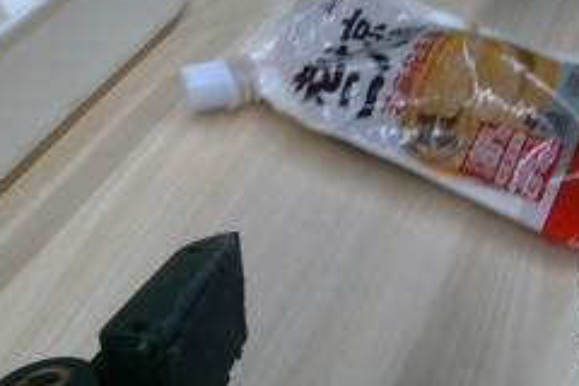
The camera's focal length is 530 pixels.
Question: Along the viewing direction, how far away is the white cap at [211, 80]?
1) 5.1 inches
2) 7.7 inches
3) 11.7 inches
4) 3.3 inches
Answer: 2

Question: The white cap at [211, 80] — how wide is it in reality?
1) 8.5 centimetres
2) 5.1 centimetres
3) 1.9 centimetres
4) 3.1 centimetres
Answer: 3

